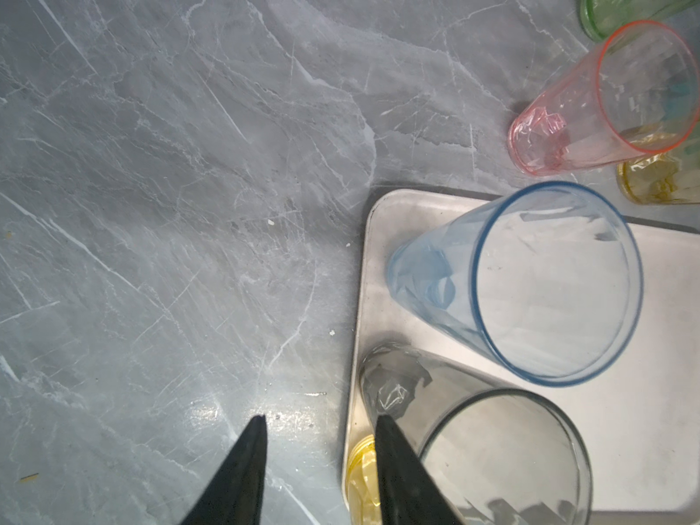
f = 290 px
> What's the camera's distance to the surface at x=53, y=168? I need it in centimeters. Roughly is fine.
approximately 21 centimeters
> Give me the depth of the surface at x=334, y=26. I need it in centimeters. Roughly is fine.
approximately 26 centimeters
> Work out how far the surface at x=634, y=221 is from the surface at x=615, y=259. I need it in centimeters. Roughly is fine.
approximately 26 centimeters
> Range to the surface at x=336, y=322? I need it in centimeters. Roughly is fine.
approximately 26 centimeters
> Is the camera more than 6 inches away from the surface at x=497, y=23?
yep
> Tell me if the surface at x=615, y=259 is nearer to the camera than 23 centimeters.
yep
